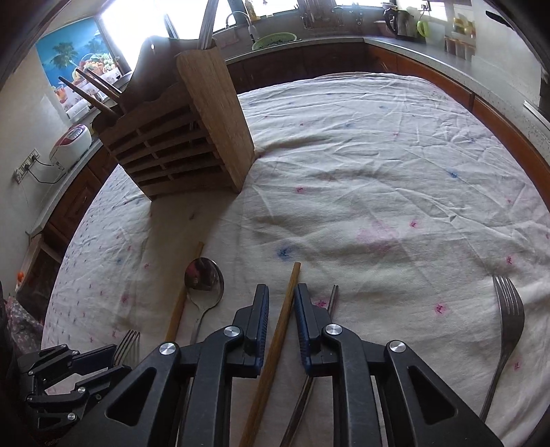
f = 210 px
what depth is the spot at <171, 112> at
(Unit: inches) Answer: 5.1
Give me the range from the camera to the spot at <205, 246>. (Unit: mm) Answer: 167
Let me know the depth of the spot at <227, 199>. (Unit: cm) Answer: 19.2
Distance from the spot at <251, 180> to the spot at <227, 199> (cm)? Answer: 3.0
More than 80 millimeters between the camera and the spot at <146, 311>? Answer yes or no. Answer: yes
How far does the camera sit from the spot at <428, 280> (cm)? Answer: 10.6
